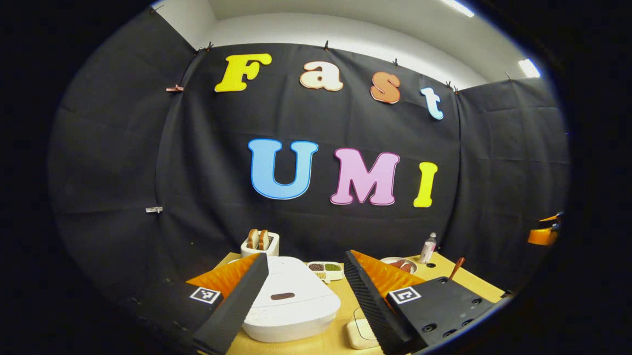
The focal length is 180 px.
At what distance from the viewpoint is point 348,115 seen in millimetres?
837

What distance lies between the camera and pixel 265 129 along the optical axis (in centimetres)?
77.5

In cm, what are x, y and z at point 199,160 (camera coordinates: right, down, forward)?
(-57.3, -9.5, 72.4)

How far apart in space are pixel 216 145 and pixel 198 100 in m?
0.321

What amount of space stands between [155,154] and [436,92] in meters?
1.744

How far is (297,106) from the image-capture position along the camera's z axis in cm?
79.4

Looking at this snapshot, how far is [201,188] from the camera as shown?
737 millimetres

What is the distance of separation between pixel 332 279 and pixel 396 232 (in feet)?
1.499

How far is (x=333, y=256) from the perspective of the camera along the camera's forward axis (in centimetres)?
83.2

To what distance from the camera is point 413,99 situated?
33.32 inches

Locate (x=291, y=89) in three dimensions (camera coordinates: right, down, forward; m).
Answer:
(-0.116, -0.512, 0.784)

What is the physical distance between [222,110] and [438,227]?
147.7 cm

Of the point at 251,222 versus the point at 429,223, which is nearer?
the point at 251,222

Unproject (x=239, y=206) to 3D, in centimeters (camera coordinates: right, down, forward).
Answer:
(-36.8, 16.3, 77.9)

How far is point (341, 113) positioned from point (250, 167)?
0.546 m

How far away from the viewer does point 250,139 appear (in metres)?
0.767

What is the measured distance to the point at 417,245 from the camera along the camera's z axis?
2.871 feet

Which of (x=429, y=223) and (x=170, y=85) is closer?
(x=170, y=85)

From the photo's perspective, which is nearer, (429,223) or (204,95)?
(204,95)

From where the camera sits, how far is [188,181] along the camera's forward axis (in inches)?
28.26

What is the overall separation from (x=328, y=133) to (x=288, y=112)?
0.229 meters
